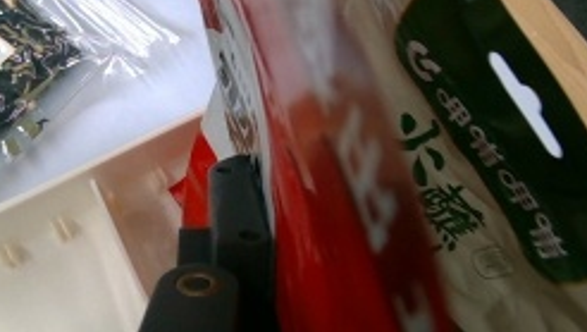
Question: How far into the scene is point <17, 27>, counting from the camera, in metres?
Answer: Estimated at 0.242 metres.

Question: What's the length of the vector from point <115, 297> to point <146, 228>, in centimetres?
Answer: Roughly 3.4 centimetres in a straight line.

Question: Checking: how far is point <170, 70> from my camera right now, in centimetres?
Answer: Estimated at 26.9 centimetres.

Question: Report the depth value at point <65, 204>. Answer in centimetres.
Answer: It's 20.7 centimetres away.

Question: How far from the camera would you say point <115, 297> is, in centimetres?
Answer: Its depth is about 22.7 centimetres.

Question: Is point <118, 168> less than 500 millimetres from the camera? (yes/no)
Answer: yes

